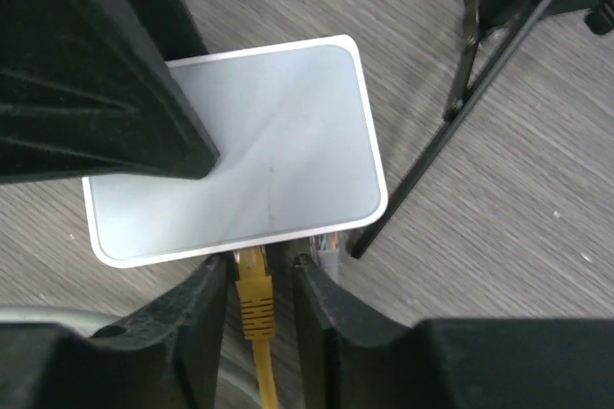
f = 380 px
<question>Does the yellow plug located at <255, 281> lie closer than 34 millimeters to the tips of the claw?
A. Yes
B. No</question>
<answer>A</answer>
